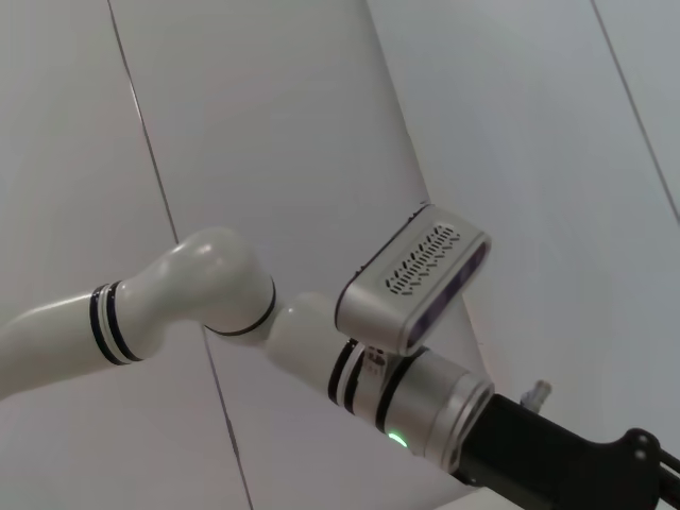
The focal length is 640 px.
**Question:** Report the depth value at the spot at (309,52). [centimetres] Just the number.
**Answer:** 93.6

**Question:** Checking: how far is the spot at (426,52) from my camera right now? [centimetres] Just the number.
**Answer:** 88.1

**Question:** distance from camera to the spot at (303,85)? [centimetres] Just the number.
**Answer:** 92.9

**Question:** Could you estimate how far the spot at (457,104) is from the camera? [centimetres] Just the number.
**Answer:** 84.8

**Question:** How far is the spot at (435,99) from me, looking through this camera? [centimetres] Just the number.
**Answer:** 88.6

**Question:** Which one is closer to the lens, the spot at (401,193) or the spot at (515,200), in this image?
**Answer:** spot at (515,200)

